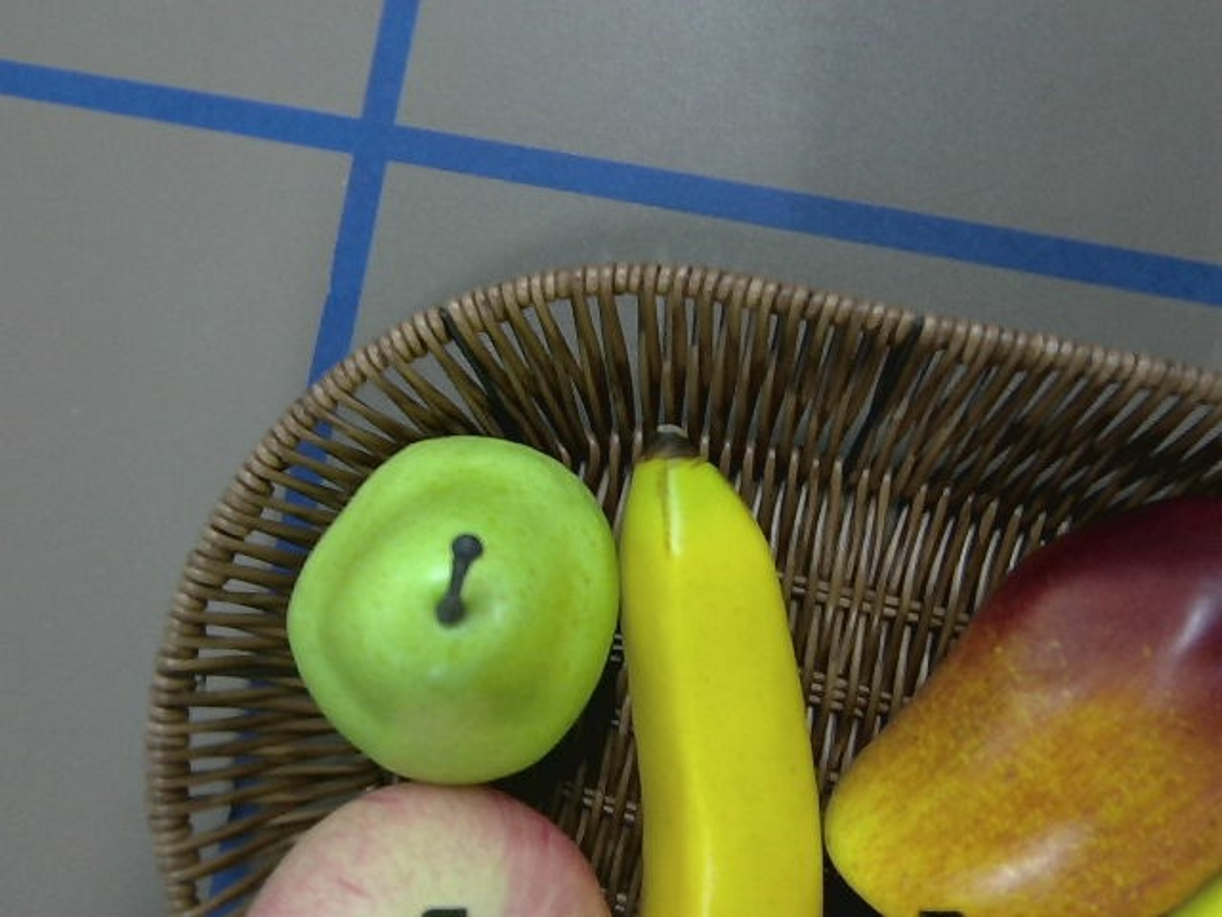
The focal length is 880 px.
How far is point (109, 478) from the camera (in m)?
0.251
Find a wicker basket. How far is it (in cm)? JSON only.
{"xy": [905, 449], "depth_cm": 20.8}
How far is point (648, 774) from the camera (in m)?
0.186
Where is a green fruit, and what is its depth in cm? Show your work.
Location: (455, 602)
Endpoints: (358, 745), (569, 472)
Size in pixels = sqrt((569 - 358)^2 + (745 - 472)^2) = 345 px
True size: about 7.1 cm
Depth = focal length * true size / size in pixels = 880 * 7.1 / 345 = 18.1 cm
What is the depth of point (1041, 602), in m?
0.175
